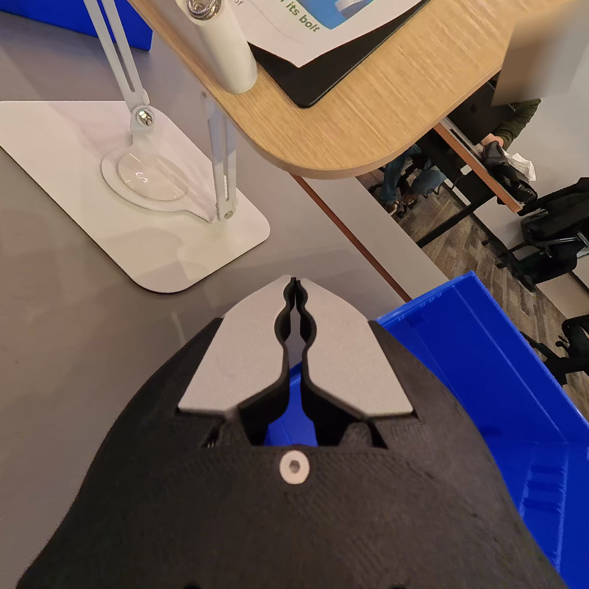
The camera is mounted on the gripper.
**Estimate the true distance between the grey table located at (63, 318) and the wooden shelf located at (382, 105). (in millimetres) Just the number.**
225

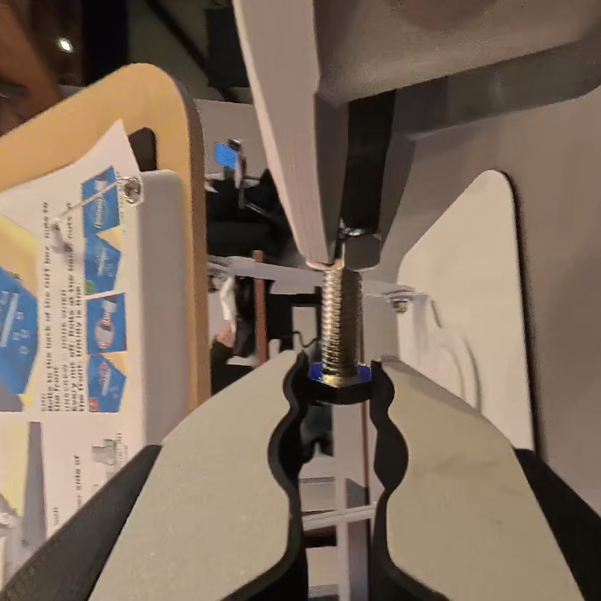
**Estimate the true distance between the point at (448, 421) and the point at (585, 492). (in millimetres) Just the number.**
129

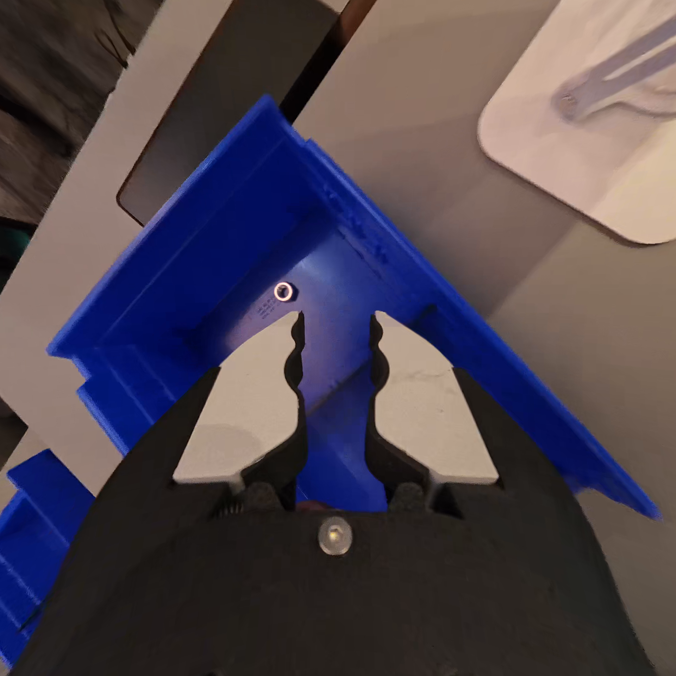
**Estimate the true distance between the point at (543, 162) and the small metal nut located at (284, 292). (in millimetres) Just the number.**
228

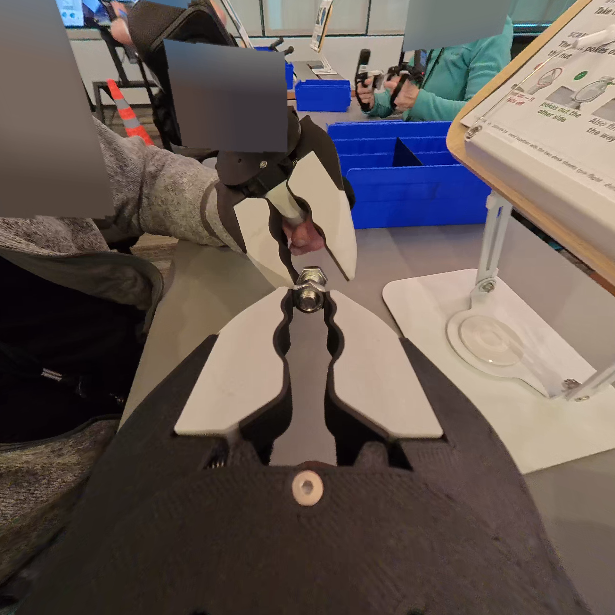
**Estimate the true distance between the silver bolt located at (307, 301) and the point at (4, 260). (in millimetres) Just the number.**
269

